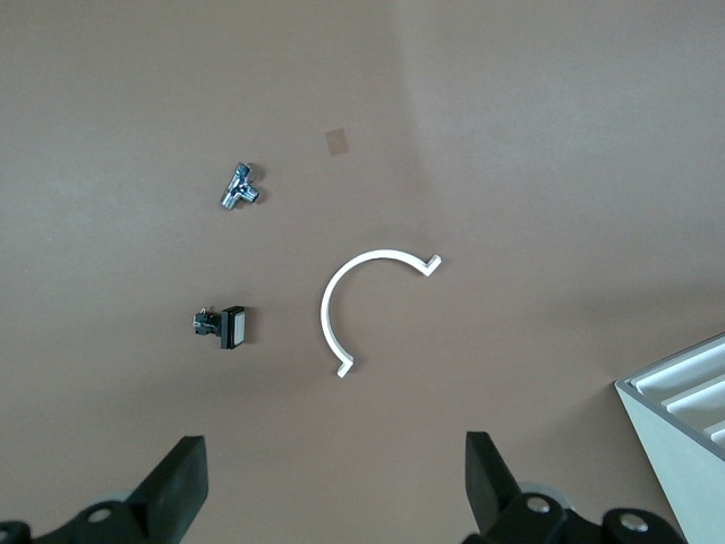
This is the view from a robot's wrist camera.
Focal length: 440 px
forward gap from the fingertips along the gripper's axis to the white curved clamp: 38.8 cm
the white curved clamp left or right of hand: right
